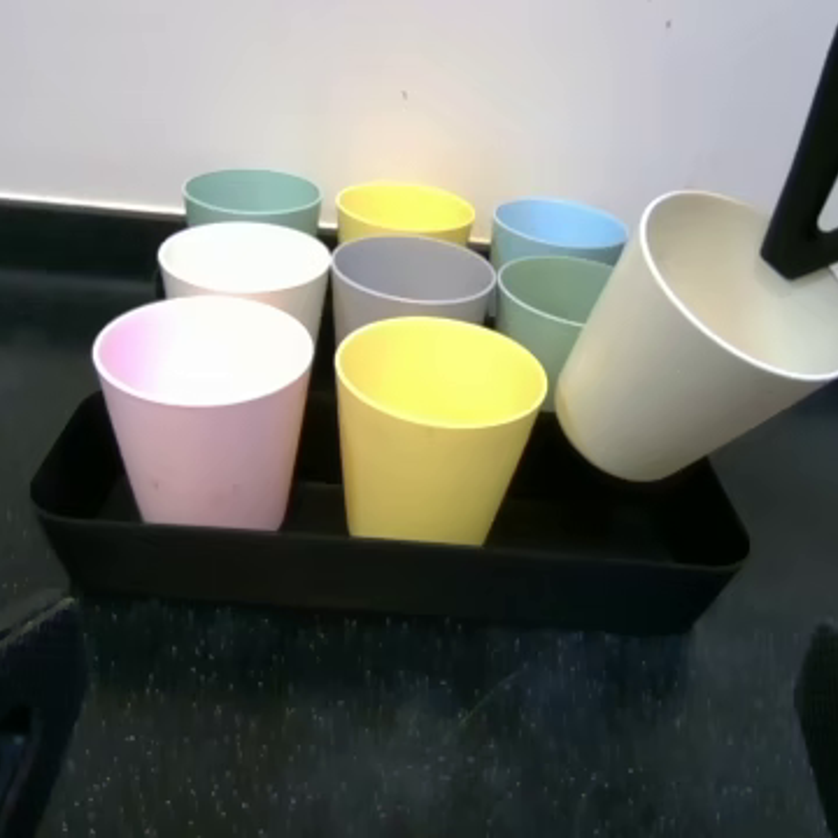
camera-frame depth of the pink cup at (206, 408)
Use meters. Roughly 0.239m.
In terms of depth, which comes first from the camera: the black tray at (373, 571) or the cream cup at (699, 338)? The cream cup is closest.
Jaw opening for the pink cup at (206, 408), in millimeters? Maybe 65mm.
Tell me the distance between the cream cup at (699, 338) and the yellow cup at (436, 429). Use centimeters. They're about 8.4cm apart.
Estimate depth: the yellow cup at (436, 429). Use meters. It's roughly 0.245m from the lens.
